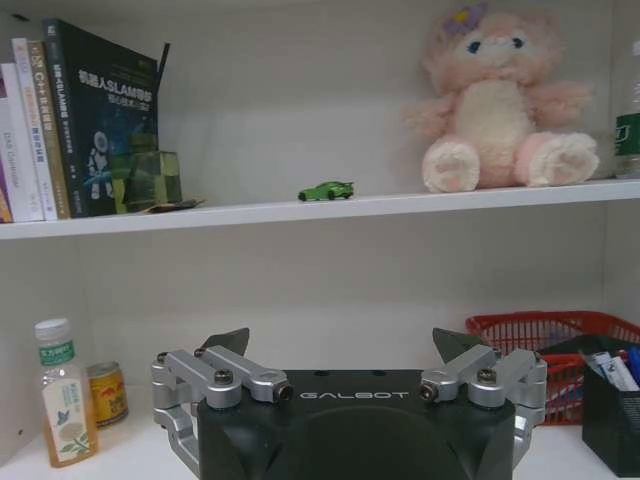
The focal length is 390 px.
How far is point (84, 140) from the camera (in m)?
0.541
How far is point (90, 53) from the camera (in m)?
0.551
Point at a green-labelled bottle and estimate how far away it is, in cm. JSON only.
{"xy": [62, 405], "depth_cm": 54.1}
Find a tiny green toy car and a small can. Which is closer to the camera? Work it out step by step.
Tiny green toy car: pixel (325, 190), depth: about 52.5 cm
Small can: pixel (106, 392), depth: about 63.1 cm
Compare the depths: 52.5 < 63.1
Closer to the camera: tiny green toy car
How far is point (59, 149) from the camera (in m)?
0.529
